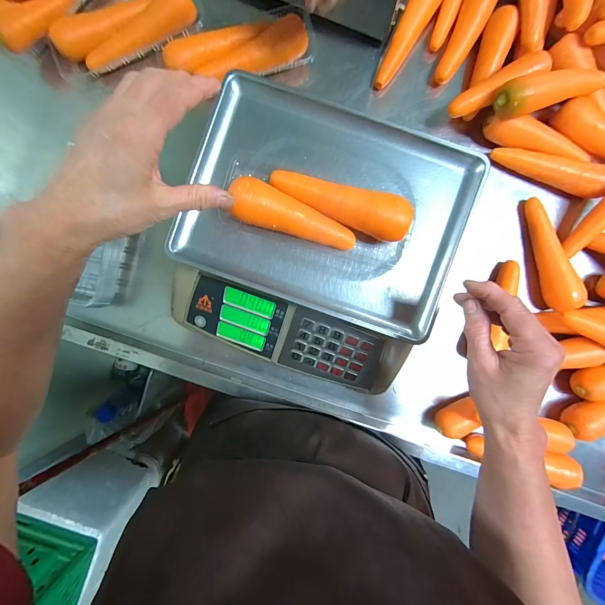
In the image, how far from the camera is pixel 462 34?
46.2cm

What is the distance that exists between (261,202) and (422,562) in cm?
33.2

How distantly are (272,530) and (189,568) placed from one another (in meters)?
0.050

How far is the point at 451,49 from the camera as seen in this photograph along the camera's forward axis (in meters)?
0.468

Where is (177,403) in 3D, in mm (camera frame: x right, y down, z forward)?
(-427, 344, 1053)

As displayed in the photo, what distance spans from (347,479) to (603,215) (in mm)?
519

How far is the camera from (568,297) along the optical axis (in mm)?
451

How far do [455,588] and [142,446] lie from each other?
1093mm

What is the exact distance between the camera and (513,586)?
262 mm

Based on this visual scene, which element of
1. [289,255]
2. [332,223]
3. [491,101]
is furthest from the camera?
[491,101]

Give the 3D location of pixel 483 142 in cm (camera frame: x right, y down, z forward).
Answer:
(28.8, -25.5, 49.3)

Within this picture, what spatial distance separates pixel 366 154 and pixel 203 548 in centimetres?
40.2

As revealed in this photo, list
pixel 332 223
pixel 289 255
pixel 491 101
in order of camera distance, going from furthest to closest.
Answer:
pixel 491 101
pixel 289 255
pixel 332 223

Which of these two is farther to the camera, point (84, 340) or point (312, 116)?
point (84, 340)

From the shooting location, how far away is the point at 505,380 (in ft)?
0.843

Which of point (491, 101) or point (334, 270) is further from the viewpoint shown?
point (491, 101)

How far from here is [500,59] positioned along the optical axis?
45.9 centimetres

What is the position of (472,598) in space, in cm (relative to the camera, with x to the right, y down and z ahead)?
(9.9, 17.3, 18.0)

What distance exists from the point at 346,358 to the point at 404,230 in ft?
0.625

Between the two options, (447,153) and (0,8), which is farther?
(0,8)

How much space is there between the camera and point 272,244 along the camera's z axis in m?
0.389

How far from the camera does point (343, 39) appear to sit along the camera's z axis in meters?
0.488

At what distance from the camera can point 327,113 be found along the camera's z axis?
0.382 m
